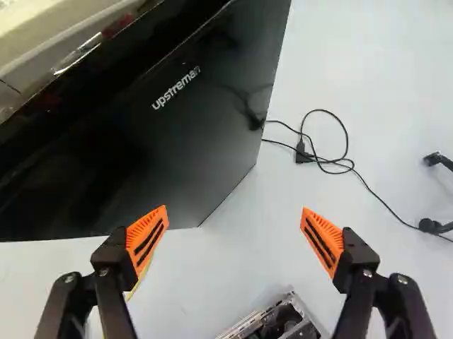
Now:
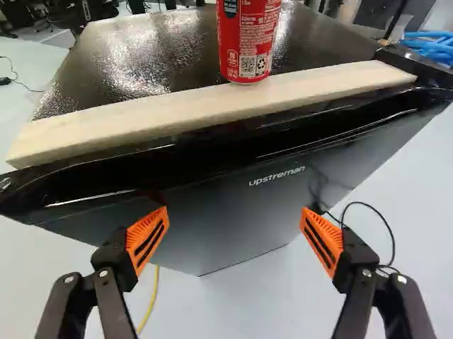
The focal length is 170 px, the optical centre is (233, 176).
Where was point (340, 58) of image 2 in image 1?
out of view
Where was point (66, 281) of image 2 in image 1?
on the gripper
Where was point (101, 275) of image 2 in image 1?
on the gripper
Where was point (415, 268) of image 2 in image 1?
[366, 155]
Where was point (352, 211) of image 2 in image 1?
[310, 120]
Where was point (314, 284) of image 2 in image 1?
[281, 189]
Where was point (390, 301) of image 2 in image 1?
on the gripper
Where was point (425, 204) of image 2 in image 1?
[376, 96]
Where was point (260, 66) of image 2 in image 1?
out of view
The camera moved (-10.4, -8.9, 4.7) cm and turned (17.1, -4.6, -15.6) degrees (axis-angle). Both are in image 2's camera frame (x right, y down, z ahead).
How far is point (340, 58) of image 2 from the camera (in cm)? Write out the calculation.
In image 1: out of view, so can't triangulate
Depth ≈ 22.9 cm
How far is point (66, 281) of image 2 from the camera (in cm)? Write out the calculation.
In image 1: it moves with the camera, so can't triangulate
Depth ≈ 9.8 cm
